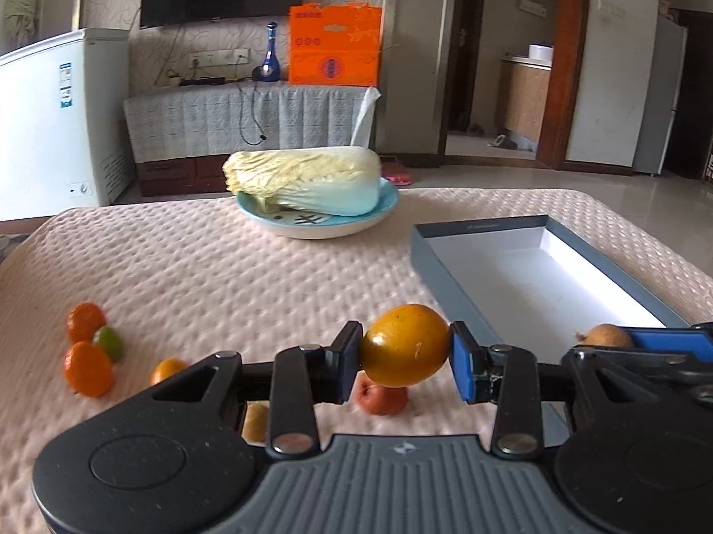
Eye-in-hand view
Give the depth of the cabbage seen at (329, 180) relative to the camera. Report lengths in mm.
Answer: Close to 429 mm.
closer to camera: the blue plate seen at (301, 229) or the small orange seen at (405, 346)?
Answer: the small orange
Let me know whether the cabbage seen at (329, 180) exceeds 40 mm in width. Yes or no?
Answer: yes
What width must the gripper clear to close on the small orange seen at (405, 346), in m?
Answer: Something like 0.037 m.
